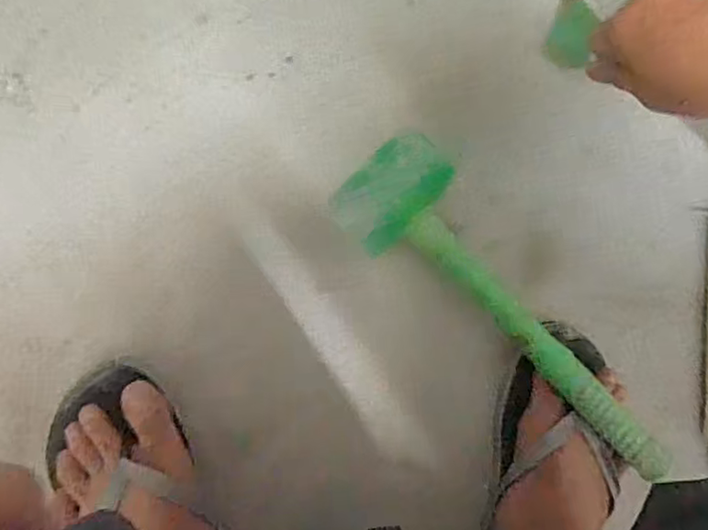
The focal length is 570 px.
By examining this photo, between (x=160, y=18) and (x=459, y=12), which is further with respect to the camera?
(x=459, y=12)

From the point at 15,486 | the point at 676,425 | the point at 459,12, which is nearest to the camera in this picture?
the point at 15,486

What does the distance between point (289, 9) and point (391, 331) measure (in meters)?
0.284

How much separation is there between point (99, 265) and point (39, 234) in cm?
5.2

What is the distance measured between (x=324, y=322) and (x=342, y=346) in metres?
0.026

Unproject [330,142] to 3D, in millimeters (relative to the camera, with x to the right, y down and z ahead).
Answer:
(-20, -104, 468)

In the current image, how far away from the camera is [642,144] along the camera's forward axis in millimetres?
524

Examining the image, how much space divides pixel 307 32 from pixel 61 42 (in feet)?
0.627

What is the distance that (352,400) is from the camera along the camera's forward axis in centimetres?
50.0

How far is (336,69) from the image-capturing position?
0.462 meters

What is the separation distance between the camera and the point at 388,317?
49.8 centimetres

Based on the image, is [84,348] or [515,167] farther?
[515,167]

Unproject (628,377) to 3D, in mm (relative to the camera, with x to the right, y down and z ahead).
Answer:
(256, 102, 556)

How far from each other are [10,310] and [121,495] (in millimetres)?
165

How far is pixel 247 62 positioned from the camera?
44.6cm

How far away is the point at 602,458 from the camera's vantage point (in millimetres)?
509

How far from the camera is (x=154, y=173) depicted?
1.479ft

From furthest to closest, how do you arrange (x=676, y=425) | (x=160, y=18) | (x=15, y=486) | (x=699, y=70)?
(x=676, y=425) > (x=160, y=18) > (x=699, y=70) > (x=15, y=486)

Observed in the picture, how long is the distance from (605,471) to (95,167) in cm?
49.1

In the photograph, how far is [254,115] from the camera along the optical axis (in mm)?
453

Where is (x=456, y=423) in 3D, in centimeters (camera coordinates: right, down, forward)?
(8.9, 13.5, 51.8)

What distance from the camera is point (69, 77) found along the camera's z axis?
1.383 feet

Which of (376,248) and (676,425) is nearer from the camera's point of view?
(376,248)
